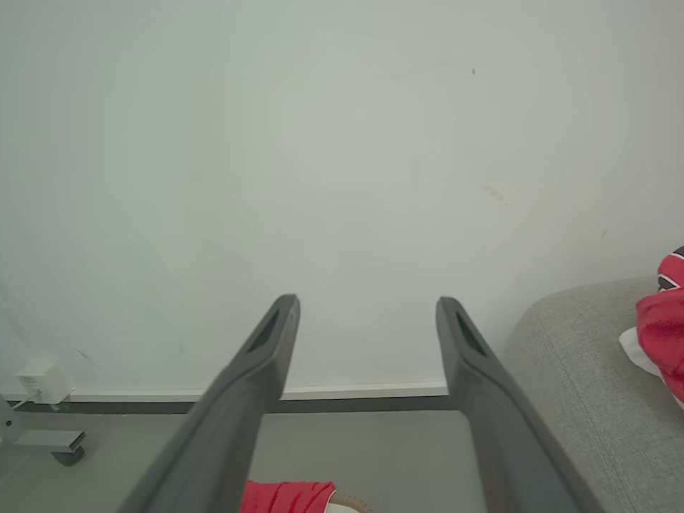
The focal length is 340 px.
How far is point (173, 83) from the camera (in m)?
0.494
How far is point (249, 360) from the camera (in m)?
0.081
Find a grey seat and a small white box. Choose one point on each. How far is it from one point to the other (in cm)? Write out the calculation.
Grey seat: pixel (653, 467), depth: about 22.1 cm
Small white box: pixel (41, 376), depth: about 78.4 cm
Gap across the image: about 96.9 cm
Depth gap = 78.4 - 22.1 = 56.3 cm
Total distance = sqrt(gap across the image^2 + depth gap^2) = sqrt(96.9^2 + 56.3^2) = 112.1 cm
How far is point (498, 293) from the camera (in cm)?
58.6
